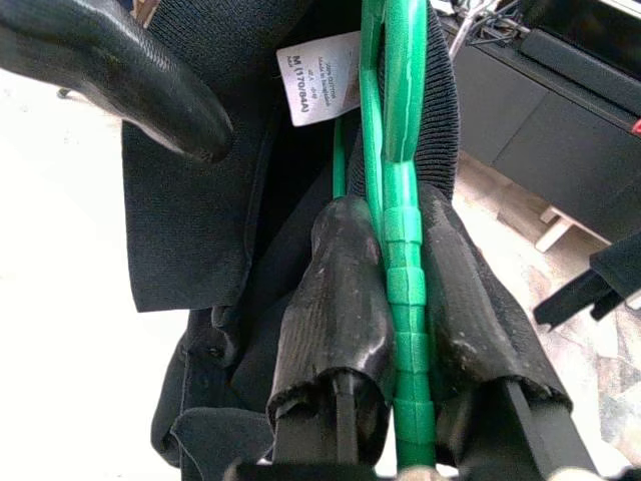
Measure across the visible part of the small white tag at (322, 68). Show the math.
Physical size: about 2.4 cm
Opposite edges: (316, 39), (335, 118)
Size in pixels = sqrt((335 - 316)^2 + (118 - 39)^2) = 81 px
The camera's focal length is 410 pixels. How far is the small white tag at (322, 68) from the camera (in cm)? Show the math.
Distance from the camera = focal length * physical size / size in pixels = 410 * 2.4 / 81 = 12.1 cm
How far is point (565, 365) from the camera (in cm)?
109.1
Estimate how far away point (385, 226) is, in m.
0.070
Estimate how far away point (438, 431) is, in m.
0.060
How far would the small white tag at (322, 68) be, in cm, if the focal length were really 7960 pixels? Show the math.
Distance from the camera = focal length * physical size / size in pixels = 7960 * 2.4 / 81 = 235.9 cm
